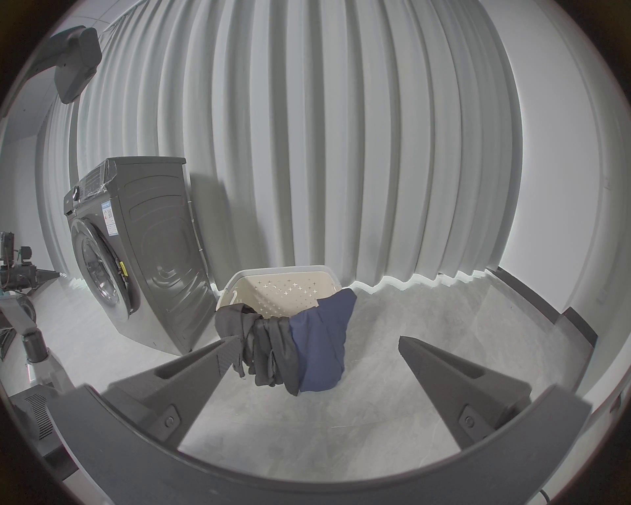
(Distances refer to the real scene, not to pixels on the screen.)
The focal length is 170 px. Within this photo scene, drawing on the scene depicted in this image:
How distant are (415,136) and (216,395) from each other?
58.95 inches

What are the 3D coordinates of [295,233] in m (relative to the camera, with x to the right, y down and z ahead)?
(-0.114, -0.112, 0.971)

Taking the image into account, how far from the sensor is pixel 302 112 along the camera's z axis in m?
0.660

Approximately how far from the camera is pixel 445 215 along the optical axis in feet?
2.934

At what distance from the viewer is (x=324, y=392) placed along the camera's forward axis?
0.508 metres

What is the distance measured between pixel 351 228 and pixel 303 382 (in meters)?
0.757

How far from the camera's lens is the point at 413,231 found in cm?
93.7

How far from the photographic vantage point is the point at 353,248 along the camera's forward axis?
99.1 cm

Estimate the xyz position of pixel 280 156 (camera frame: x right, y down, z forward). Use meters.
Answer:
(-0.174, -0.479, 0.772)

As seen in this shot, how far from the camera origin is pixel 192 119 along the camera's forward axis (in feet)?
2.067

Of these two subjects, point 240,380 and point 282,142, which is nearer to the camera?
point 240,380

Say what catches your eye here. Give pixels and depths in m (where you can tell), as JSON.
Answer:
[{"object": "dark grey front-loading washing machine", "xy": [137, 249]}, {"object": "cream laundry basket", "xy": [289, 293], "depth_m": 0.693}, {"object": "dark grey garment", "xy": [259, 341], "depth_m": 0.425}, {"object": "dark skirting strip", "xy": [544, 304]}, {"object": "navy blue garment", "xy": [322, 335], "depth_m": 0.426}]

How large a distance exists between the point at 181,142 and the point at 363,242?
4.069 feet

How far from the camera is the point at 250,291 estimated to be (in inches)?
25.99

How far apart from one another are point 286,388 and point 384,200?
3.063ft

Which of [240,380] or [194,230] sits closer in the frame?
[240,380]

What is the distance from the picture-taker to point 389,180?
31.23 inches

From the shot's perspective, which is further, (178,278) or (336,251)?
(336,251)
